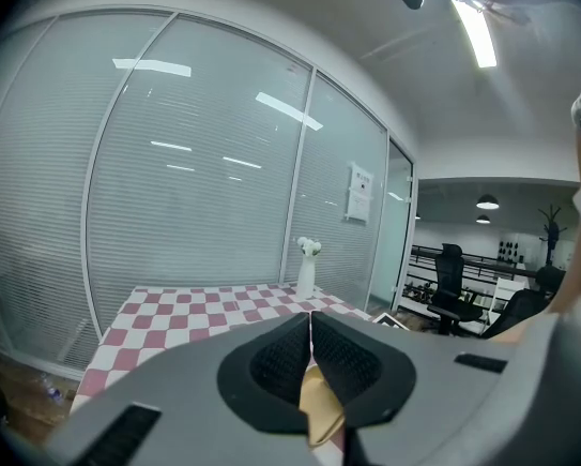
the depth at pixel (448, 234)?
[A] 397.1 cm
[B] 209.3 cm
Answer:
A
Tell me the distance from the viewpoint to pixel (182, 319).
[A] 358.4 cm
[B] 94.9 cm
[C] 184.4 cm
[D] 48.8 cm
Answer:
D
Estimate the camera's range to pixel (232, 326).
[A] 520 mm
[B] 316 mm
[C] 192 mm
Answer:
A
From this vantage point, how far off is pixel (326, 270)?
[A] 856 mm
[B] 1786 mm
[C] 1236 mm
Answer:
C
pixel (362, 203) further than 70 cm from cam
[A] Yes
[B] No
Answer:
A
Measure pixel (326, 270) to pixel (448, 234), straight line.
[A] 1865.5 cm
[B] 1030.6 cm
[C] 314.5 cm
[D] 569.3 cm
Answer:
D
